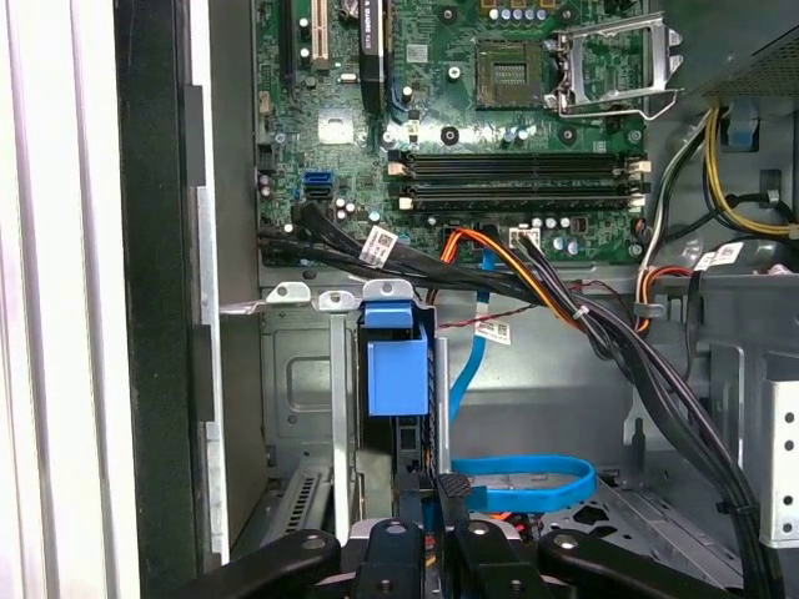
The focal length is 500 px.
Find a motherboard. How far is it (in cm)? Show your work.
Location: (408, 119)
Edge pixels: (257, 131), (643, 131)
Span in the image = 643 − 257 = 386 px
Actual span ≈ 24.5 cm
Distance from the camera = focal length × actual span / span in the image = 500 × 24.5 / 386 = 31.7 cm
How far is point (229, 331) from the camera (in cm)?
24.7
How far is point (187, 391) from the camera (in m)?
0.156
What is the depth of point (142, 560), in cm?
15.7
